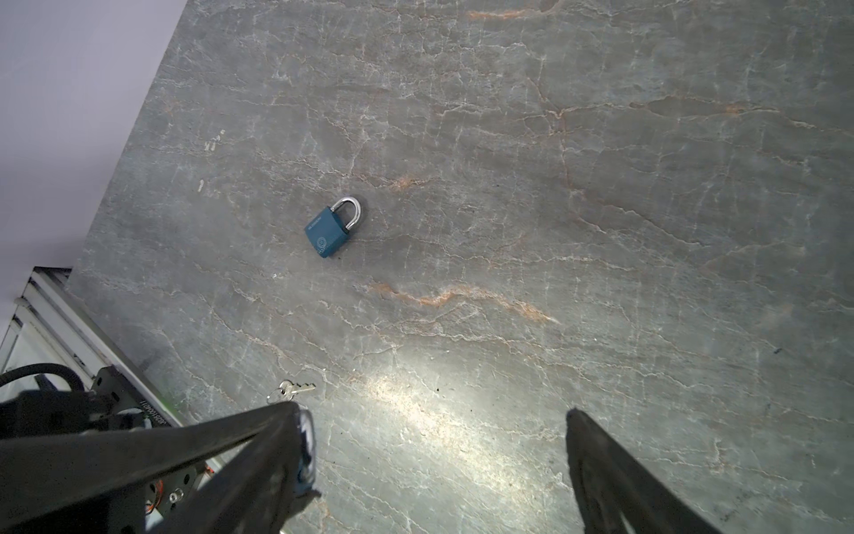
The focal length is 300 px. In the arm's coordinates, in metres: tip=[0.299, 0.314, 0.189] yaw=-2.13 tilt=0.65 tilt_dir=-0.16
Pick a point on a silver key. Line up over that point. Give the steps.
Silver key: pixel (289, 388)
Going straight down, the gripper lands at: (485, 344)
Offset right in the image ≈ -0.205 m
Offset up in the image ≈ -0.050 m
Image right, in the arm's axes = (cos(yaw), sin(yaw)) = (cos(-2.13), sin(-2.13)) = (-0.531, -0.848)
Image up, in the arm's axes = (-sin(yaw), cos(yaw)) = (0.848, -0.531)
Move = offset right × image right + offset up × image up = -0.205 × (-0.531, -0.848) + (-0.050) × (0.848, -0.531) = (0.066, 0.200) m
Goal = tip + move = (0.299, 0.314) + (0.066, 0.200) = (0.365, 0.514) m
Distance to move = √(0.066² + 0.200²) = 0.211 m
Lined up to begin with (within 0.02 m)? 0.211 ≥ 0.02, so no
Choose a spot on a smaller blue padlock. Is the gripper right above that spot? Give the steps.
Smaller blue padlock: pixel (327, 232)
Going straight down, the gripper lands at: (485, 344)
Offset right in the image ≈ -0.153 m
Offset up in the image ≈ 0.100 m
Image right, in the arm's axes = (cos(yaw), sin(yaw)) = (cos(-2.13), sin(-2.13)) = (-0.531, -0.848)
Image up, in the arm's axes = (-sin(yaw), cos(yaw)) = (0.848, -0.531)
Move = offset right × image right + offset up × image up = -0.153 × (-0.531, -0.848) + 0.100 × (0.848, -0.531) = (0.166, 0.077) m
Goal = tip + move = (0.299, 0.314) + (0.166, 0.077) = (0.465, 0.391) m
Distance to move = √(0.166² + 0.077²) = 0.183 m
Lined up (within 0.02 m)? 0.183 ≥ 0.02, so no
